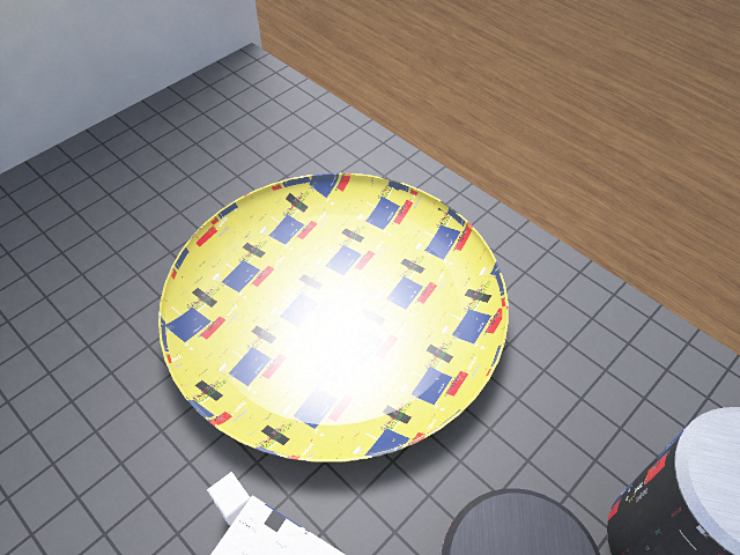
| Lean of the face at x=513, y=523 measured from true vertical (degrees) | 90 |
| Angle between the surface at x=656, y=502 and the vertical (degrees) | 0 |
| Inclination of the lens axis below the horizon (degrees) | 53 |
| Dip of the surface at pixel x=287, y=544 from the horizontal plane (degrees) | 0 |
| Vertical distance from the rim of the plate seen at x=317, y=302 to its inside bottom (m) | 0.017 |
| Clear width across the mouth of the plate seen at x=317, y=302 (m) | 0.241 |
